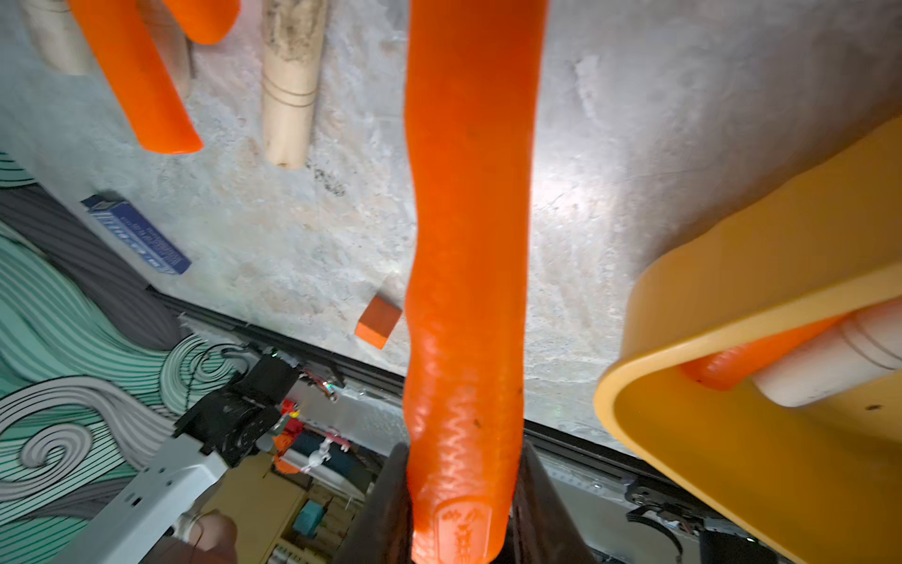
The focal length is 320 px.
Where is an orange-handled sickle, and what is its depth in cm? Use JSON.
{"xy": [111, 24], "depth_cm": 13.0}
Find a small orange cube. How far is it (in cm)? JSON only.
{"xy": [380, 318], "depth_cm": 28.3}
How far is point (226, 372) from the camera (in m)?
0.763
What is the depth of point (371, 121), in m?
0.168
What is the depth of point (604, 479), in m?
0.384
